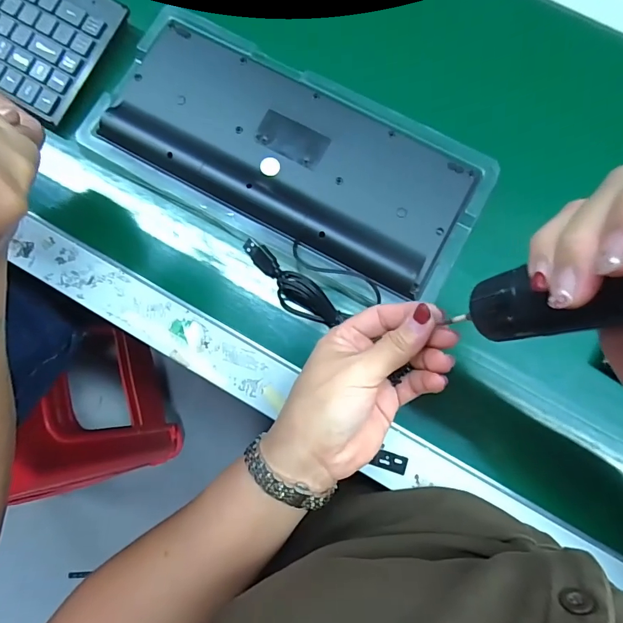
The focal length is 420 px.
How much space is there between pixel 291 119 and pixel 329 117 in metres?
0.032

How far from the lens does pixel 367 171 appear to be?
342 mm

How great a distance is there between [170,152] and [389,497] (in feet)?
1.039

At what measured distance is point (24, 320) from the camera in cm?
46.6

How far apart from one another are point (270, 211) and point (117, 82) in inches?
7.20

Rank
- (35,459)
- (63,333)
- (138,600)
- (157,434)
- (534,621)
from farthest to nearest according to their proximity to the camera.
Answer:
(157,434), (35,459), (63,333), (138,600), (534,621)

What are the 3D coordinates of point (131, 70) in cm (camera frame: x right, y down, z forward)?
(-15.6, -20.8, 36.2)

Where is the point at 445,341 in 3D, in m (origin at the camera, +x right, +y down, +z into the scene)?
(0.084, 0.019, 0.262)

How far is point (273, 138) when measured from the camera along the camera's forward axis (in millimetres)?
349

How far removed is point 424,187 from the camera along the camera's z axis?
34.1 centimetres

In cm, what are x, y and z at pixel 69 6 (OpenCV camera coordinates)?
(-20.9, -26.3, 36.1)

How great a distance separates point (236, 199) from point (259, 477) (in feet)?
0.689

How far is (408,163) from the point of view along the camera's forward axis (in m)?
0.344

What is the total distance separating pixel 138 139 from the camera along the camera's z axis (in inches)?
13.28

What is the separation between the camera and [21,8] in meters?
0.363

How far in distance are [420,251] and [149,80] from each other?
0.271 meters

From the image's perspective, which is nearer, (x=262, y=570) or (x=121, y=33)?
(x=262, y=570)

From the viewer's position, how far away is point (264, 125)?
0.351 meters

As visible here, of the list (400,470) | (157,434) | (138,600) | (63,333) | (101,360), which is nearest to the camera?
(138,600)

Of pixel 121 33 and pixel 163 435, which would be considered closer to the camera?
pixel 121 33

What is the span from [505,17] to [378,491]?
435mm

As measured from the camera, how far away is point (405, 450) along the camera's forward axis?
12.64 inches

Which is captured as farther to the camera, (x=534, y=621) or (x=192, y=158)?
(x=192, y=158)
